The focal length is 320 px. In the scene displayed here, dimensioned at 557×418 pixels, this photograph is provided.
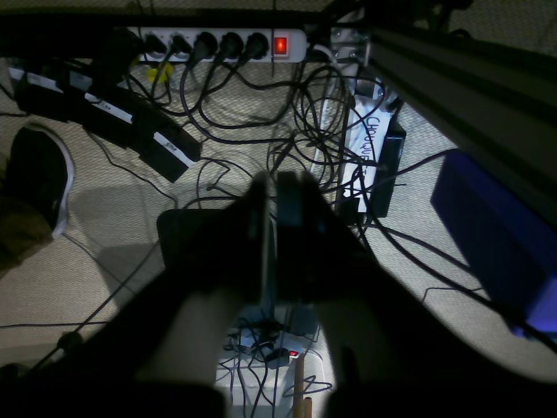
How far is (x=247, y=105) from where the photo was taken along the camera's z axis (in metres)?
0.65

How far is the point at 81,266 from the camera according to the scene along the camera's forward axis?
0.90 meters

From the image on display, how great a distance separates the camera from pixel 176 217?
0.78 metres

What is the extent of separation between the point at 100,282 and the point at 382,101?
0.90 meters

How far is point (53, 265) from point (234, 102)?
0.72m

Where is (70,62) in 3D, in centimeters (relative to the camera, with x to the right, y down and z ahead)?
(-34.8, -24.4, 53.2)

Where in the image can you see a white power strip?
(299,46)

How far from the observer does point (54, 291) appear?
970 millimetres

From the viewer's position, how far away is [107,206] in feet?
2.58

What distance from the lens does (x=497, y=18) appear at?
2.005 feet

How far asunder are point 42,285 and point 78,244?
241mm

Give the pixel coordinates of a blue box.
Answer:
(516, 256)

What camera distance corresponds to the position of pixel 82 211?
0.80 m

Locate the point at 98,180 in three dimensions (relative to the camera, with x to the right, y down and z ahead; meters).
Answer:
(-0.425, -0.066, 0.751)

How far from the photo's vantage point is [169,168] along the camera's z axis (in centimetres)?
63.2

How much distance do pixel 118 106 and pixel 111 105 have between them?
0.01 m
